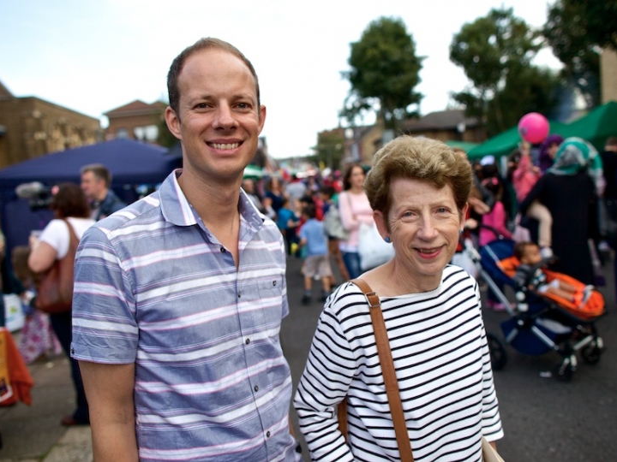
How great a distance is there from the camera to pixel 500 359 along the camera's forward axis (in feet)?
14.4

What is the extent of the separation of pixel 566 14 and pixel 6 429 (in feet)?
107

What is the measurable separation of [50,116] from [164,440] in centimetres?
3368

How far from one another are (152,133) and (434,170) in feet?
185

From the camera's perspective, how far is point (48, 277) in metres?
3.59

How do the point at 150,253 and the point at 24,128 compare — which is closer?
the point at 150,253

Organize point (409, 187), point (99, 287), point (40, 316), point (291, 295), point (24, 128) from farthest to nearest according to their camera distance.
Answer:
point (24, 128)
point (291, 295)
point (40, 316)
point (409, 187)
point (99, 287)

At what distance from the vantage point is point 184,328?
1.33 m

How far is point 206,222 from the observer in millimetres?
1508

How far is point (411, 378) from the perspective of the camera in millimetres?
1455

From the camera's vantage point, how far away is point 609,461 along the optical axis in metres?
2.91

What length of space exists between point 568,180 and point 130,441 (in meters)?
4.81

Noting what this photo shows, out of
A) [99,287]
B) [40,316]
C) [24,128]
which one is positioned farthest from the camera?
[24,128]

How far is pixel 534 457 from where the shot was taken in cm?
304

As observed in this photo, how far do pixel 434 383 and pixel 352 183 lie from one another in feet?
14.6

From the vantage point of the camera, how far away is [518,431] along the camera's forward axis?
133 inches

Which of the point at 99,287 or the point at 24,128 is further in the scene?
the point at 24,128

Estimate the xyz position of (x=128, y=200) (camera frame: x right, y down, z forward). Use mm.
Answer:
(-3738, -631, 9419)

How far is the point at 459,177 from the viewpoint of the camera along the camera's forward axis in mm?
1556

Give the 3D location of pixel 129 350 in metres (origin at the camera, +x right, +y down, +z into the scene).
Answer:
(-0.50, 0.34, 1.28)

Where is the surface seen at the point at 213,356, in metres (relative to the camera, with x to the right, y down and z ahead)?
(-0.29, 0.38, 1.37)

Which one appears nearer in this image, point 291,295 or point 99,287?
point 99,287

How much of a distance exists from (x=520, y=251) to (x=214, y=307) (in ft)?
13.1
